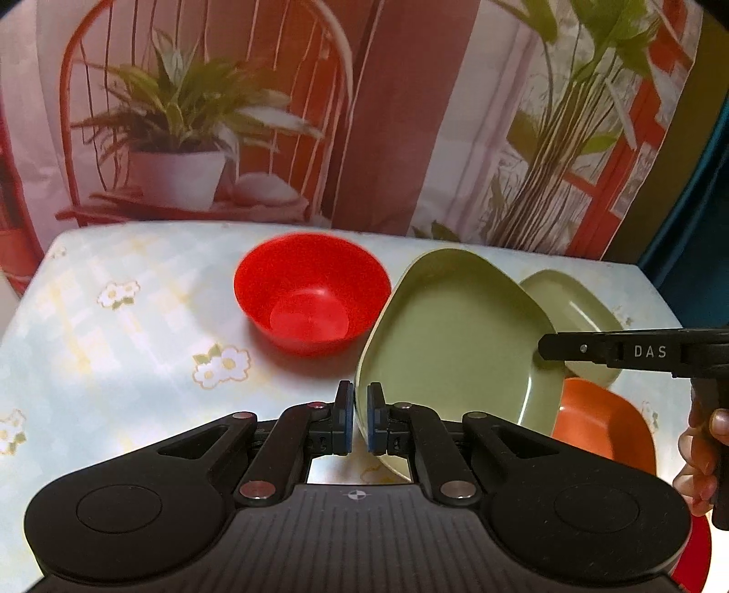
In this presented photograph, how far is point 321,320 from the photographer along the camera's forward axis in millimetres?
282

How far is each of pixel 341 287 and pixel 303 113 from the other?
0.737ft

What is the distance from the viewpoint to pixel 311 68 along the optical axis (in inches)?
12.32

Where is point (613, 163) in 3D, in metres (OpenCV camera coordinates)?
(0.397, -0.220, 0.393)

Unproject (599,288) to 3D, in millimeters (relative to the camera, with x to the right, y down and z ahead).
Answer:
(361, -21, 425)

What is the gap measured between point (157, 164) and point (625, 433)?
623 mm

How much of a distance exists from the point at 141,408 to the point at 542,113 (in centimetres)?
53.5

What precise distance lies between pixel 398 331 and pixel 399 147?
29.9cm

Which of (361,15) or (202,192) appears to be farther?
(202,192)

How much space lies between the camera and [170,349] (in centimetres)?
23.7

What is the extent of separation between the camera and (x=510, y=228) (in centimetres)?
49.2

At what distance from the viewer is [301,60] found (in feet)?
0.997

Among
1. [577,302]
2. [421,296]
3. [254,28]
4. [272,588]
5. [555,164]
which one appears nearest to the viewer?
[272,588]

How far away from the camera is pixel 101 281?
26.8 cm

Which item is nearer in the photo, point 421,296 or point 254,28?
point 421,296

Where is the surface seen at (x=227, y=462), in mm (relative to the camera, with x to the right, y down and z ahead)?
(-31, 37, 69)

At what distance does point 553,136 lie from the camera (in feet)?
1.223

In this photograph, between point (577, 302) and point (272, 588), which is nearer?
point (272, 588)

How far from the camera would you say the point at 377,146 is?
1.296ft

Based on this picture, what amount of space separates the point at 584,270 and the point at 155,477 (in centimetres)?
57.0

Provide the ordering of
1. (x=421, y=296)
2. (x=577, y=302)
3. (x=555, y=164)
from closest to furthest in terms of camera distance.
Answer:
(x=421, y=296), (x=577, y=302), (x=555, y=164)

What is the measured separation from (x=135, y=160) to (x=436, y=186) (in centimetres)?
42.5

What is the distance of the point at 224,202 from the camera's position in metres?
0.424
